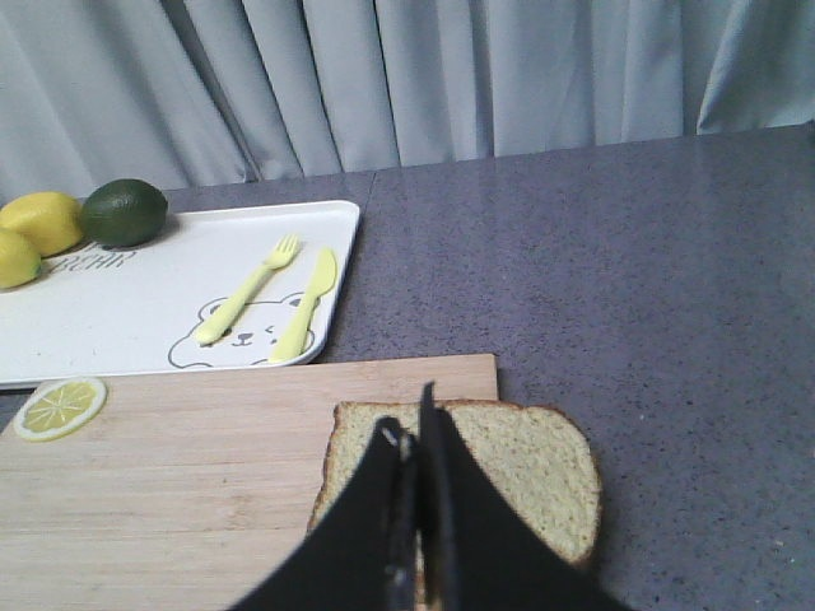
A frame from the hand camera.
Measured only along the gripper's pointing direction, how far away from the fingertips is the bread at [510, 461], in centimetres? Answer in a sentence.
Looking down the gripper's axis, the fingertips are behind the bread at [510, 461] by 17.4cm.

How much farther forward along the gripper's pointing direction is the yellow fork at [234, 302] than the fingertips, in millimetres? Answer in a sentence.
Along the tool axis, the yellow fork at [234, 302] sits beyond the tool tip by 387mm.

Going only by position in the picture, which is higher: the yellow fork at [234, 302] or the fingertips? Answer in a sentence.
In the picture, the yellow fork at [234, 302] appears higher than the fingertips.

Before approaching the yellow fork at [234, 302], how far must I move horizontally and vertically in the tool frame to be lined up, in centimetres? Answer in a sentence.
In the gripper's frame, pointing the fingers straight at the yellow fork at [234, 302] calls for a shift of 14.6cm left and 12.1cm down.

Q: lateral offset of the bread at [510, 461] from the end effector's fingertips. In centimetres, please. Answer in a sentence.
The left/right gap between the gripper fingers and the bread at [510, 461] measures 5.0cm right.

